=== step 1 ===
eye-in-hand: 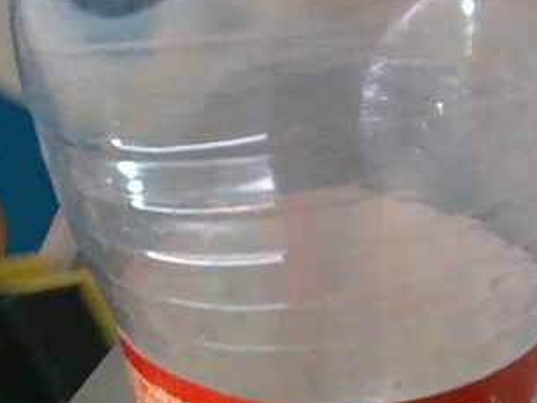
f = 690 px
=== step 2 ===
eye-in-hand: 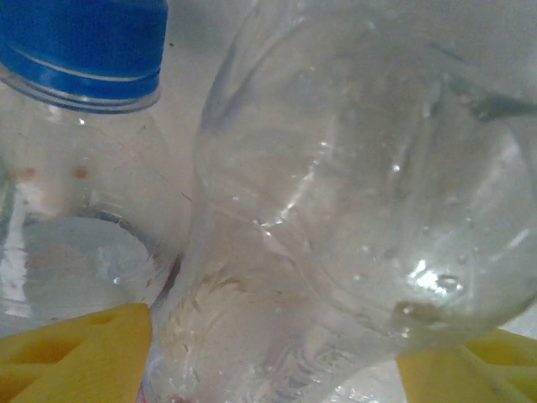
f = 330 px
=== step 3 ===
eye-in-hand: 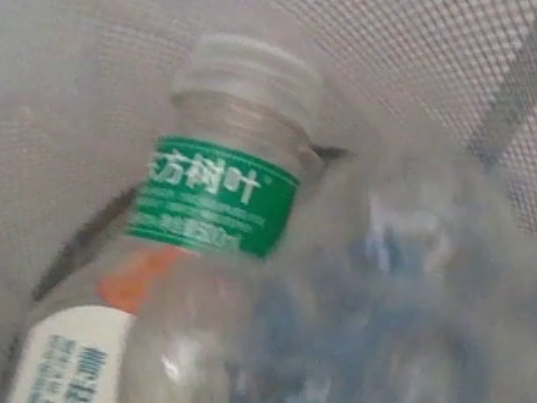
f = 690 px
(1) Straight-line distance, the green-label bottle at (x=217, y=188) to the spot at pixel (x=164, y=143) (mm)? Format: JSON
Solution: {"estimate_mm": 20}
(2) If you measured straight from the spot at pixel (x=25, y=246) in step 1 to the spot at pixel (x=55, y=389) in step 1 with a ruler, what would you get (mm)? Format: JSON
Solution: {"estimate_mm": 506}
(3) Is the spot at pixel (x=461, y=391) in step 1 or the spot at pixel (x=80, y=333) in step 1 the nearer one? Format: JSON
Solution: {"estimate": "spot at pixel (x=461, y=391) in step 1"}
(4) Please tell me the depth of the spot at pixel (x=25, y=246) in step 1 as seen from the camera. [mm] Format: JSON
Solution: {"estimate_mm": 800}
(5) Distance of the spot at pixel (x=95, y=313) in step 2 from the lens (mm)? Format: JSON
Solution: {"estimate_mm": 82}
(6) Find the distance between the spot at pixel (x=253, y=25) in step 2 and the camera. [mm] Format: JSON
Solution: {"estimate_mm": 86}
